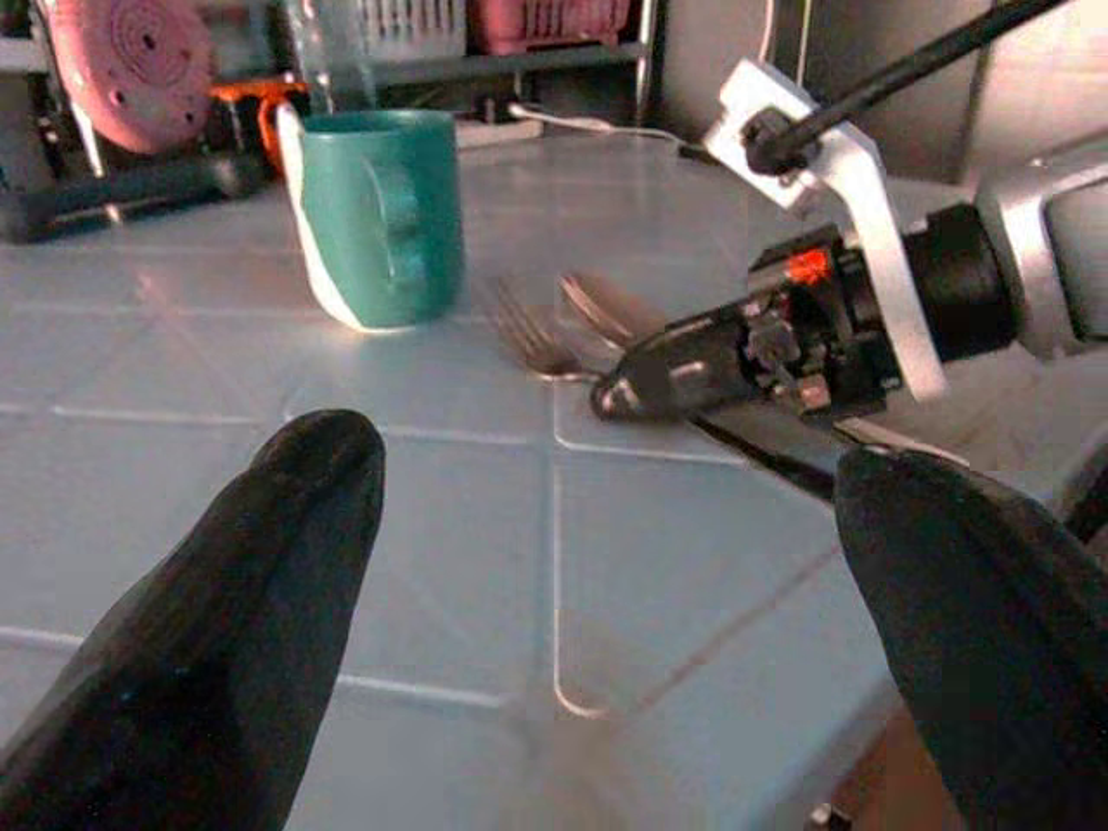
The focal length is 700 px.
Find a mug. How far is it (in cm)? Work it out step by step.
Position in the image: (373, 215)
Edge pixels: (296, 221), (458, 210)
Span in pixels = √((458 − 296)² + (221 − 210)²) = 162 px
True span ≈ 7.2 cm
Distance from the camera = focal length × true span ÷ span in pixels = 700 × 7.2 ÷ 162 = 31.1 cm
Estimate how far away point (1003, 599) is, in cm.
6.6
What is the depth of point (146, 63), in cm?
57.7
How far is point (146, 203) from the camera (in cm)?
55.5
